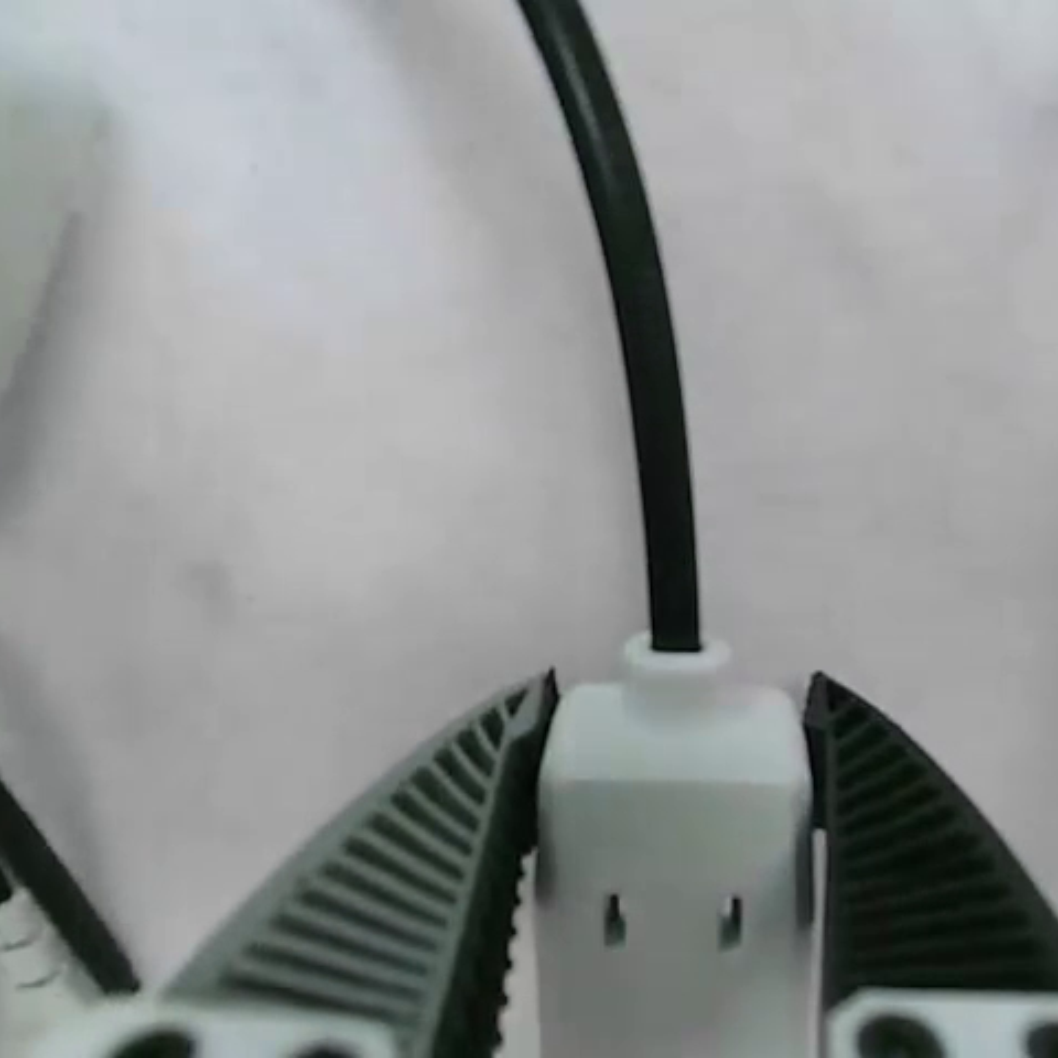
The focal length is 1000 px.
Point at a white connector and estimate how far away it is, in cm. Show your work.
Position in the image: (677, 783)
Endpoints: (541, 847), (810, 847)
Apparent size = 810 − 541 = 269 px
Real size ≈ 2.7 cm
Depth = focal length × real size / apparent size = 1000 × 2.7 / 269 = 10.0 cm
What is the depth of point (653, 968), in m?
0.104
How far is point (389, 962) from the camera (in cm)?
8.3
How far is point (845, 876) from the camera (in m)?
0.093
